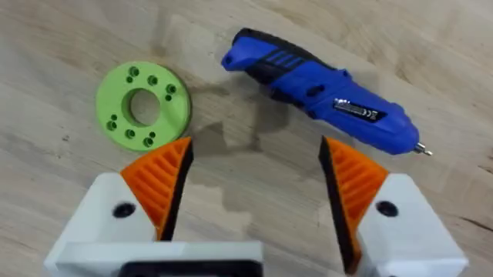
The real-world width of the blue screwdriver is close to 50 millimetres.
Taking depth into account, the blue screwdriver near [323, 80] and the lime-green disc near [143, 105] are 174 millimetres apart.
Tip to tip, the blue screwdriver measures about 188 millimetres.
